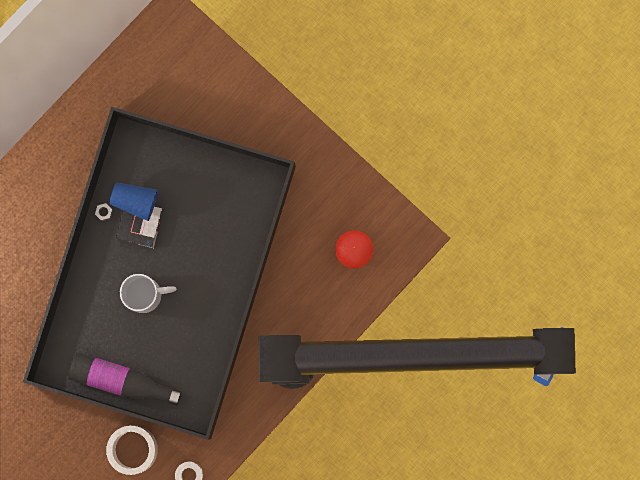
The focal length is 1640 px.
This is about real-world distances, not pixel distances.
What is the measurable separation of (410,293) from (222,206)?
863mm

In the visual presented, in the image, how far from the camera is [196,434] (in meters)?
3.34

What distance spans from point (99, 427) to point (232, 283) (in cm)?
41.0

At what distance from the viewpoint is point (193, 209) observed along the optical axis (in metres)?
3.46

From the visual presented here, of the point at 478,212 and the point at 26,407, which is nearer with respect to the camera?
the point at 26,407

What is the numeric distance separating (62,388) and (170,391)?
235 mm

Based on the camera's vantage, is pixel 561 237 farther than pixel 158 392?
Yes

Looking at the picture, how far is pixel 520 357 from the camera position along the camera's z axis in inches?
117.71

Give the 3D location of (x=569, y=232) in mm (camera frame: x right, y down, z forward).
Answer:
(638, -19, 4182)

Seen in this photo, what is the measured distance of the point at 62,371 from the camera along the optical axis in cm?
343.3

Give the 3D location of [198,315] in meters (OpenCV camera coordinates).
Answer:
(-0.255, 0.159, 3.438)

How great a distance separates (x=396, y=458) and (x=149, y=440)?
0.95 meters

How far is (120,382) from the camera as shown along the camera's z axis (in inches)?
132.60

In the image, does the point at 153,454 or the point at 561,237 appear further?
the point at 561,237

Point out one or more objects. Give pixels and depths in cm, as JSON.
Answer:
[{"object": "box", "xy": [139, 228], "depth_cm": 343.1}, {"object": "cup", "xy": [134, 199], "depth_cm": 337.1}]

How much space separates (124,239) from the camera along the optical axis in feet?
11.25

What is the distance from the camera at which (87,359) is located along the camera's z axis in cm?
338.3

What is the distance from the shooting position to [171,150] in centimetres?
347.4
